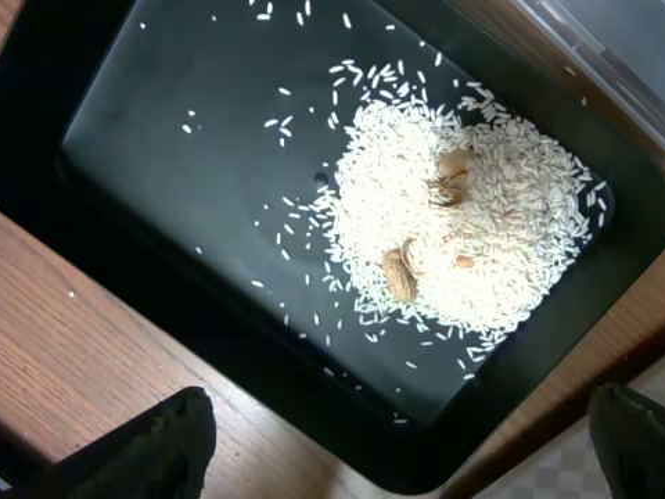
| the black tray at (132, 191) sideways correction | Left by 0.142m |
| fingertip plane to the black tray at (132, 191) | 0.157m |
